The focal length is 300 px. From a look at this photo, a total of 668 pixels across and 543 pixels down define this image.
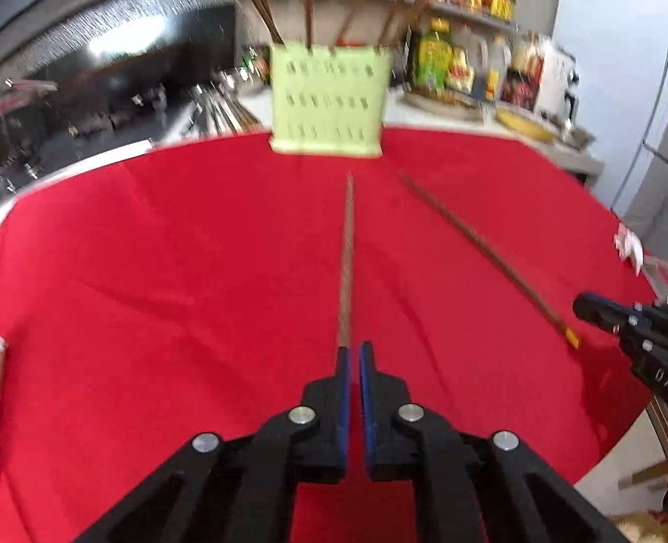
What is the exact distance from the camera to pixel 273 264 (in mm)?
214

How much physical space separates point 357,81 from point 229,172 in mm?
175

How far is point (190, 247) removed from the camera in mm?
223

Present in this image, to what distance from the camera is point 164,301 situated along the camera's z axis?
0.18 m

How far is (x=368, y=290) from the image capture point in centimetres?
20.1

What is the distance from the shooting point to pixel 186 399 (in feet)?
0.46

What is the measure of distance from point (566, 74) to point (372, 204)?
0.94m

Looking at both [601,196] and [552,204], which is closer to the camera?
[552,204]

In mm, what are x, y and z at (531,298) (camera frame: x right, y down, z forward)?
(156, 20, 204)

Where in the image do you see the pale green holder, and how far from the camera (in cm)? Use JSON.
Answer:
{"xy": [328, 103], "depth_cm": 31.5}

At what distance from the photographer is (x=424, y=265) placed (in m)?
0.22

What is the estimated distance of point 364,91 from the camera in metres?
0.30

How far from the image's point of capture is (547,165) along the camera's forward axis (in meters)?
0.43

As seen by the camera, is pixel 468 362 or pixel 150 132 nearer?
pixel 468 362

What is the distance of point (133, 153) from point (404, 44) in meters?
0.74

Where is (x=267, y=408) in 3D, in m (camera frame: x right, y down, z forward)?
(-0.035, 0.069, 0.141)

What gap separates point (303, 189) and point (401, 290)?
14.8 centimetres

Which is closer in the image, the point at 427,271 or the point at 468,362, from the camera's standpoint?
the point at 468,362
